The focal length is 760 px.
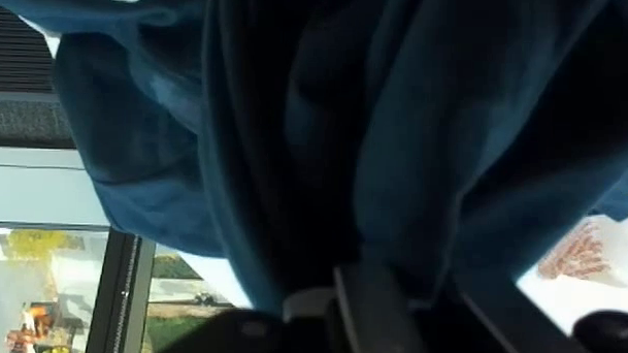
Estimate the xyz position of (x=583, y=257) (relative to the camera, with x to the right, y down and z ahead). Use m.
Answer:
(0.162, 0.049, 0.478)

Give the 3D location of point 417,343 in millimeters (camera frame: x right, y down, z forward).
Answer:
(15, 24, 110)

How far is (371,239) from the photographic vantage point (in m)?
0.136

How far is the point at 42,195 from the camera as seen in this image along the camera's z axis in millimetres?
1544

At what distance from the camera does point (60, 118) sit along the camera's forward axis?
1.426m

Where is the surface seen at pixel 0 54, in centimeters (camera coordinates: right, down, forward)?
(-56.0, -21.9, 130.7)

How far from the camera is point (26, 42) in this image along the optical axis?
1293 mm

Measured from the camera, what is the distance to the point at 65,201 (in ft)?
5.103

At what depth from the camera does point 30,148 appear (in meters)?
1.476

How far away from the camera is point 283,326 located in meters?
0.121

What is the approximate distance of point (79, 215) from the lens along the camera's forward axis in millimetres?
1584

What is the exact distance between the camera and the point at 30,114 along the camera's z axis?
55.61 inches

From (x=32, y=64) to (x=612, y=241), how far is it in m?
1.129
